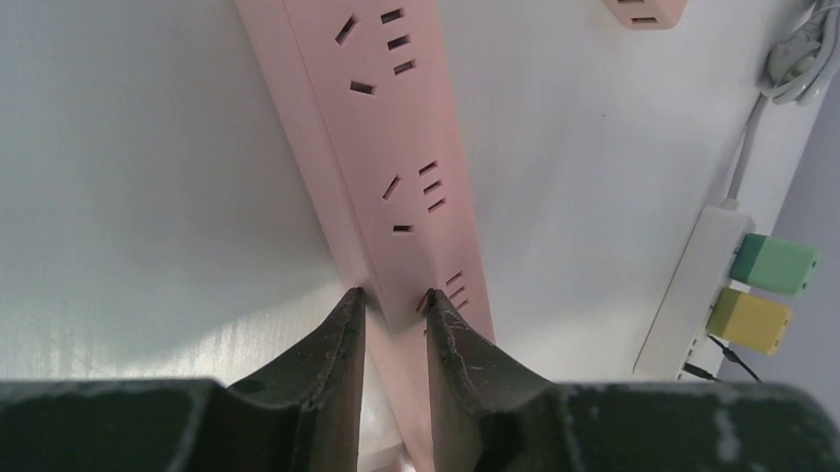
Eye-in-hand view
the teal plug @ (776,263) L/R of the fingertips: right
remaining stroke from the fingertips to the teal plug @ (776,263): 13.1 cm
